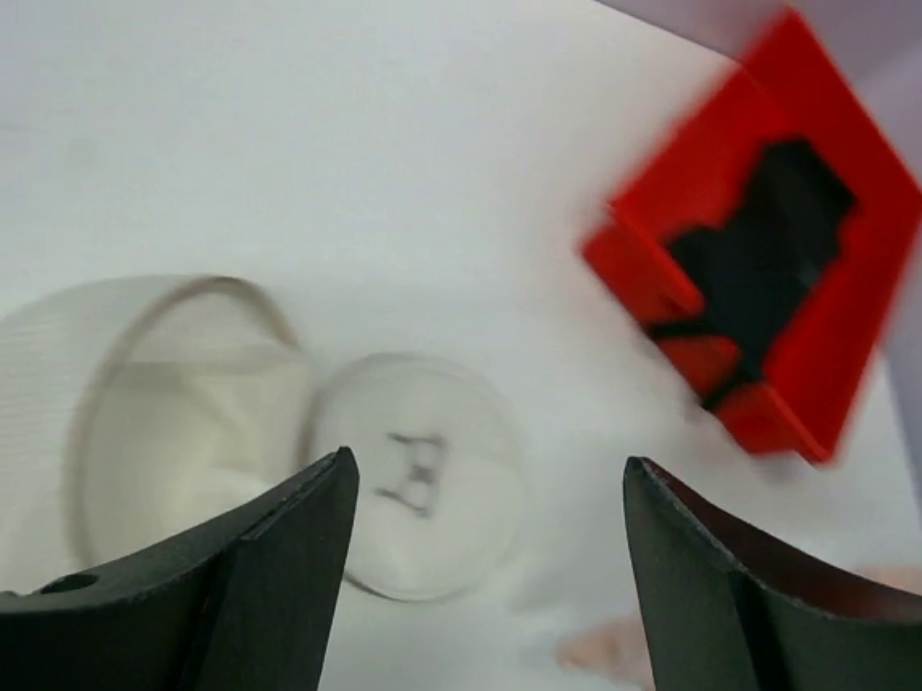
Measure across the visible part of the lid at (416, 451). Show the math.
Real size ≈ 16.1 cm
Edge pixels: (389, 356), (457, 590)
Size in pixels = √((457 − 389)² + (590 − 356)²) = 244 px
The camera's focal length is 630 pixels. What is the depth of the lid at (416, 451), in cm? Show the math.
Depth = focal length × real size ÷ size in pixels = 630 × 16.1 ÷ 244 = 41.6 cm
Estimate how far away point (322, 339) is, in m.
0.41
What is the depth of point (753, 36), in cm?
70.3
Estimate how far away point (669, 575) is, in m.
0.11
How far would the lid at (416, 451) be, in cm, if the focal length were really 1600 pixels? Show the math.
Depth = focal length × real size ÷ size in pixels = 1600 × 16.1 ÷ 244 = 105.6 cm
